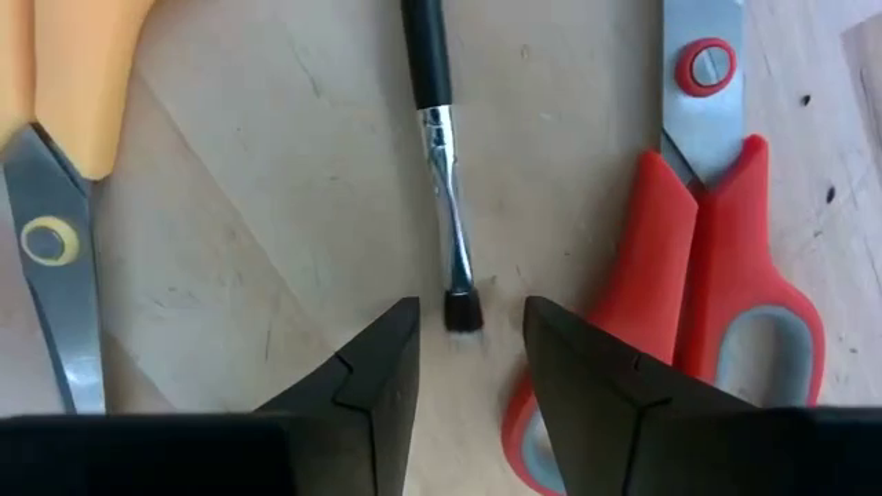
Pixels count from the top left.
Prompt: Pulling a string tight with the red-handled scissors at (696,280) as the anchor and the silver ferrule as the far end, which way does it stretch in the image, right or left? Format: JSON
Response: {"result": "left"}

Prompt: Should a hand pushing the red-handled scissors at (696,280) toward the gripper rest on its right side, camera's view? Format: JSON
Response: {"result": "yes"}

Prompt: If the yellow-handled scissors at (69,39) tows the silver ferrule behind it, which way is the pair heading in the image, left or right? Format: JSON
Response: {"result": "left"}

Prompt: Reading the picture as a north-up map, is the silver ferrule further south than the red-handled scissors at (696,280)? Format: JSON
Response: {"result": "no"}

